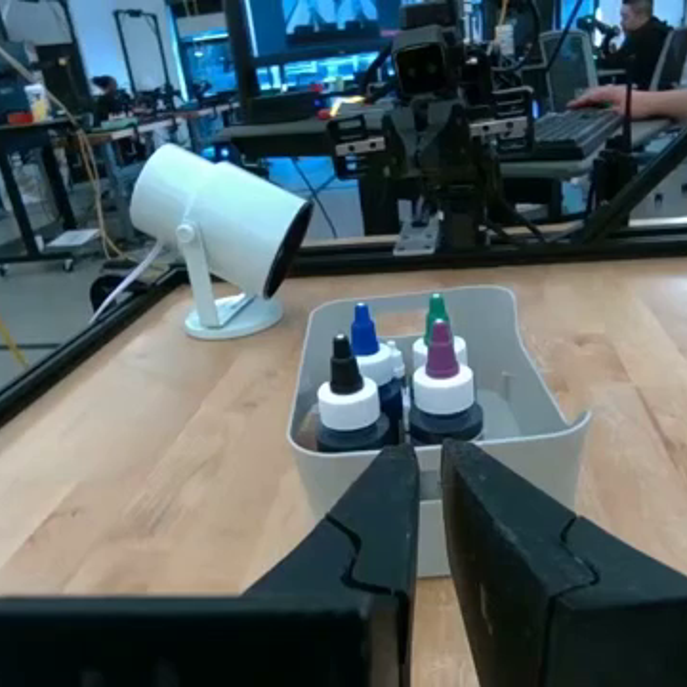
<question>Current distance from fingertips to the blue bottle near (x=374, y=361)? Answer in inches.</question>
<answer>about 7.8 in</answer>
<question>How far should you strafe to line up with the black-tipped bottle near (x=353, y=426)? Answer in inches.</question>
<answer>0.6 in to the left</answer>
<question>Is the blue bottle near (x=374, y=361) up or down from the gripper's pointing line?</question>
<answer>down</answer>
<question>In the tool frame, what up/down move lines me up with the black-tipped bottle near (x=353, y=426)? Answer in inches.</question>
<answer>2.9 in down</answer>
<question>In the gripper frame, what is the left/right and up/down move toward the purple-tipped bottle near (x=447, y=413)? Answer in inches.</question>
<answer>1.0 in to the right, 2.7 in down</answer>
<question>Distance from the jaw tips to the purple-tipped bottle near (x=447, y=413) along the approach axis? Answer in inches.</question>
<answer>about 6.3 in</answer>
